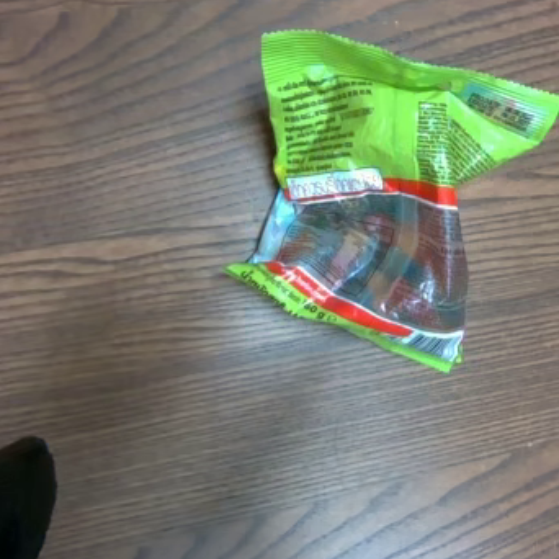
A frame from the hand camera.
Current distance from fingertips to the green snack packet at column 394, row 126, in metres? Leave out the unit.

0.189

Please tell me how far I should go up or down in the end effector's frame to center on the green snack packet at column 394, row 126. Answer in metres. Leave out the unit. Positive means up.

0.028

